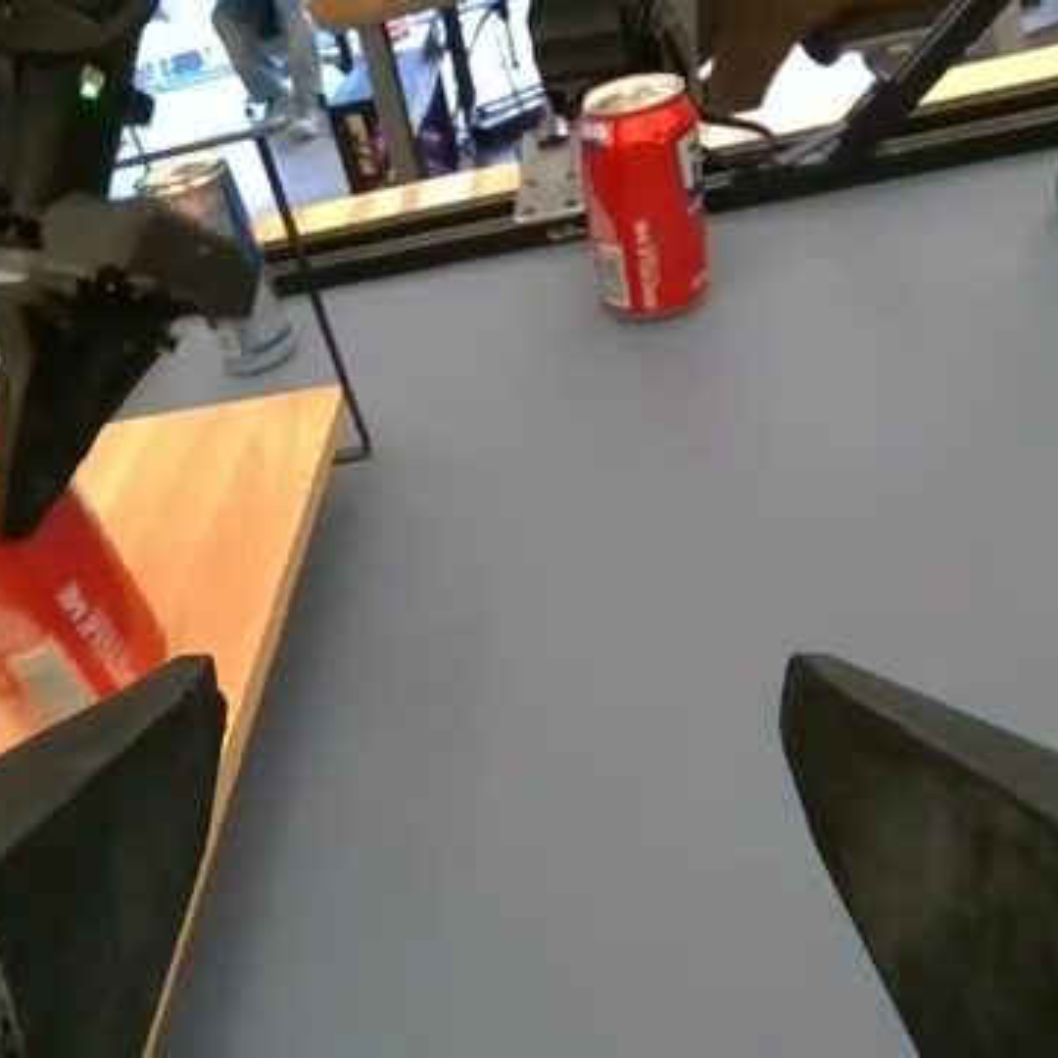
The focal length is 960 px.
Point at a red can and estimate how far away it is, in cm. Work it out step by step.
Pixel: (636, 130)
Opposite edges: (634, 78), (652, 315)
Size in pixels = sqrt((652 - 634)**2 + (315 - 78)**2) = 238 px
True size ~ 13.2 cm
Depth = focal length * true size / size in pixels = 960 * 13.2 / 238 = 53.2 cm
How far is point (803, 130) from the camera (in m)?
0.683
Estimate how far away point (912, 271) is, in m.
0.548
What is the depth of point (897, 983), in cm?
8.6
